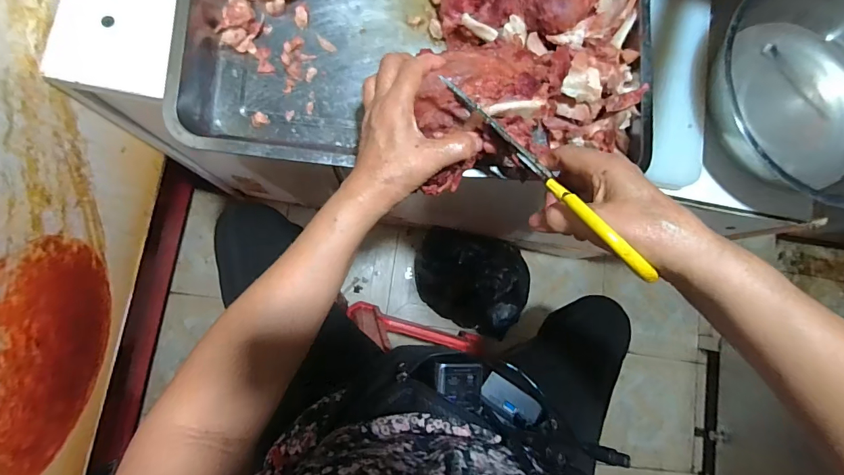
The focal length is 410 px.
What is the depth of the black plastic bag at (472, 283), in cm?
103.9
